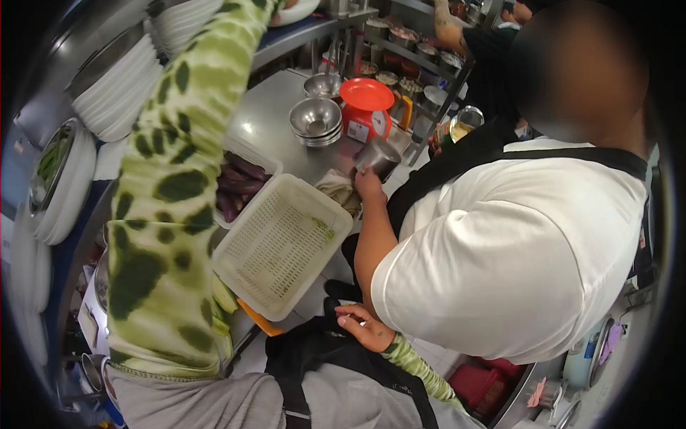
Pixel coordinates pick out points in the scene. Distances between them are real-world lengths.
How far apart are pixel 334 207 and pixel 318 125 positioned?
0.969 ft

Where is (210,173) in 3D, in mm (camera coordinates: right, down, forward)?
(-97, -34, 152)

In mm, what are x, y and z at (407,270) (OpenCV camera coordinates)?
(78, 56, 213)

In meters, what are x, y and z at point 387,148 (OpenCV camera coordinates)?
(0.154, -0.190, 0.578)

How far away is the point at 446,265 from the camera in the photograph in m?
0.16

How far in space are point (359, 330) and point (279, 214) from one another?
391mm

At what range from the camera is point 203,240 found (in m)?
0.13

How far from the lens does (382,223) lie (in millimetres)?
430

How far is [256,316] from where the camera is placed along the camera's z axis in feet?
1.53

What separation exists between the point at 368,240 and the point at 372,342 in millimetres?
194

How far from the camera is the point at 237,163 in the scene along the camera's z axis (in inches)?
24.50

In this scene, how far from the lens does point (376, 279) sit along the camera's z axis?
255 mm

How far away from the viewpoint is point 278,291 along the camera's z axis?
54.0cm

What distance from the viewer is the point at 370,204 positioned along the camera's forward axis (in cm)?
48.3

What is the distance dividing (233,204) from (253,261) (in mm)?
164

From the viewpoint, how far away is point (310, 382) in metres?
0.21
